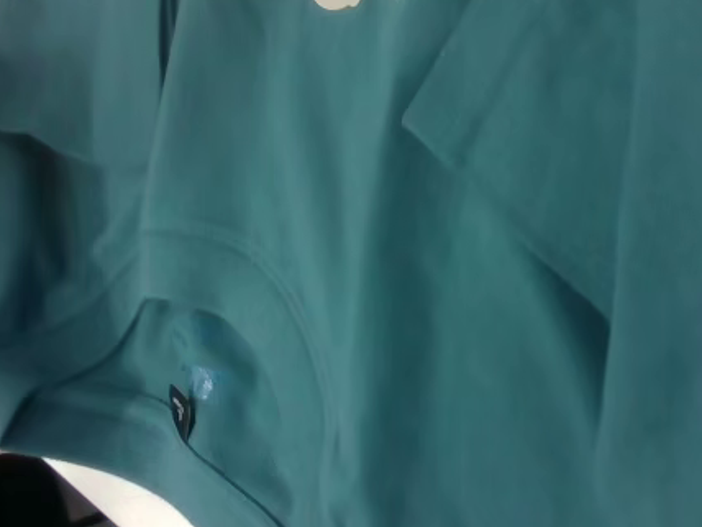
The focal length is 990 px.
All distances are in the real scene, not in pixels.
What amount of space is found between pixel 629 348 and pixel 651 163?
0.130ft

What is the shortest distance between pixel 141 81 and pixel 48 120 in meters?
0.079

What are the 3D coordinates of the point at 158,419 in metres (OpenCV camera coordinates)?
(-0.069, 0.056, 0.362)

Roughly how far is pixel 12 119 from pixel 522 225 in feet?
0.944

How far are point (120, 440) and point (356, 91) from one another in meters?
0.172

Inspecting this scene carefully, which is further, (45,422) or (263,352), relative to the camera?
(45,422)

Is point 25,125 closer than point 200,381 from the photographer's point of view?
No

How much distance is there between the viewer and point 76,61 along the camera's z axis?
42.5cm

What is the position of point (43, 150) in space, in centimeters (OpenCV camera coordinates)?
(-13.4, -4.9, 44.8)

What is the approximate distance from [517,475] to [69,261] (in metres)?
0.246

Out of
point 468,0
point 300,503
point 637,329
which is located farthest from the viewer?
point 300,503

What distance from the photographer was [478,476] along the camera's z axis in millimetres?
246

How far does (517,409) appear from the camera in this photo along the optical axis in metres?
0.238

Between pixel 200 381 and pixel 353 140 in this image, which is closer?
pixel 353 140

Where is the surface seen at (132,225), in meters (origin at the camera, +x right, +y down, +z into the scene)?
(-0.082, -0.014, 0.382)

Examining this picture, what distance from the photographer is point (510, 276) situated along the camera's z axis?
0.242m

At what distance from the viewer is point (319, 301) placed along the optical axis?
0.961 feet

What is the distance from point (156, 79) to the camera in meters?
0.371

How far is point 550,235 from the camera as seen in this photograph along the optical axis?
0.763 ft

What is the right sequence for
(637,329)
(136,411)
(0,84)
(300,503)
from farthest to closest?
(0,84) → (136,411) → (300,503) → (637,329)

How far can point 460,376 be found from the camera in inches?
9.93

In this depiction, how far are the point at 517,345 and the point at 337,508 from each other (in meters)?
0.075

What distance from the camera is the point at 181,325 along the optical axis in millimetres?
348
